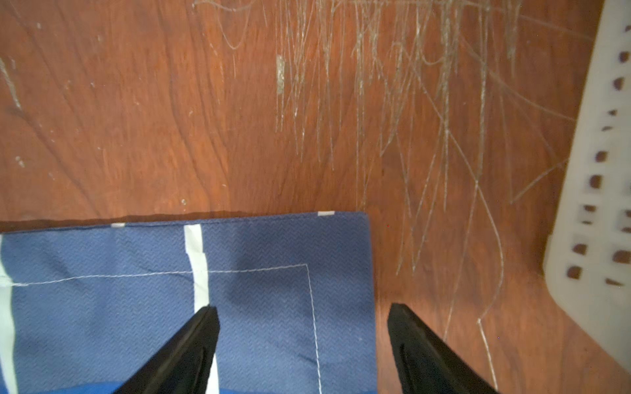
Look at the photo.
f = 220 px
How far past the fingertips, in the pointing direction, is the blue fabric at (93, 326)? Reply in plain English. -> Depth-wise, along the approach, the blue fabric at (93, 326) lies in front of the fingers by 1.3 centimeters.
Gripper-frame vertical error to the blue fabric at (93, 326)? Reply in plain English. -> The gripper's vertical error to the blue fabric at (93, 326), expressed in its own frame, is 2.4 centimeters down.
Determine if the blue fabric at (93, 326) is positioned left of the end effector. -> yes
